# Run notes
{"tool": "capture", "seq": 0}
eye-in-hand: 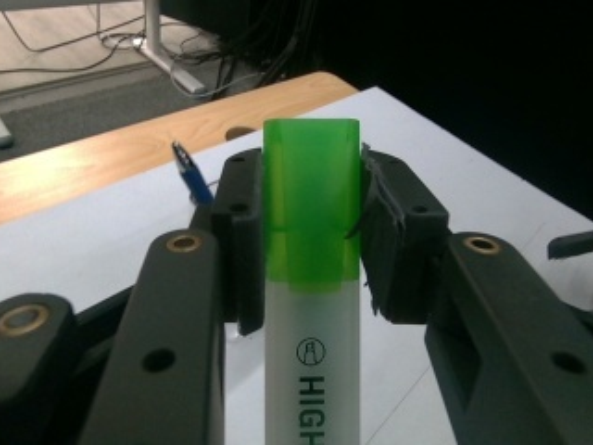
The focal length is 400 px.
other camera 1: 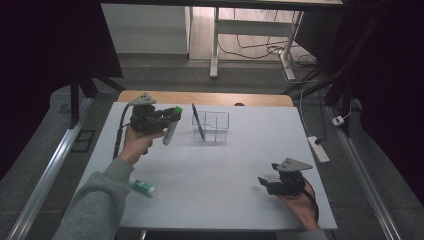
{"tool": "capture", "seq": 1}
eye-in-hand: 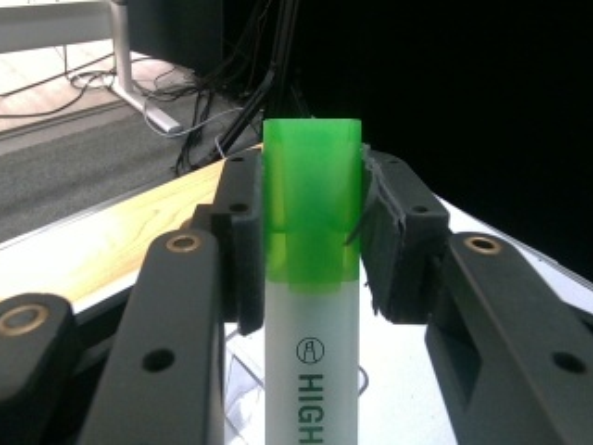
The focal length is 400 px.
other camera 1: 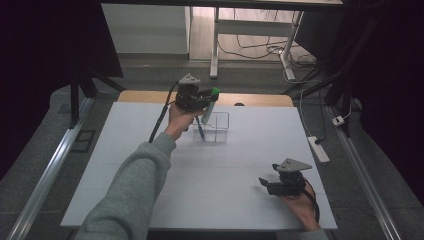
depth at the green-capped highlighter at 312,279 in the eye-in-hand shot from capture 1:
4.0 inches
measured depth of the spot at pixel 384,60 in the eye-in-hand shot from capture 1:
45.8 inches
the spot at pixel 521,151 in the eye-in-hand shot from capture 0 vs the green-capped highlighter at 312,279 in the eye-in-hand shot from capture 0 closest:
The green-capped highlighter at 312,279 in the eye-in-hand shot from capture 0
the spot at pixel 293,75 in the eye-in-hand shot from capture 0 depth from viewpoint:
60.7 inches
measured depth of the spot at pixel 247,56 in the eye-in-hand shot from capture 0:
75.0 inches
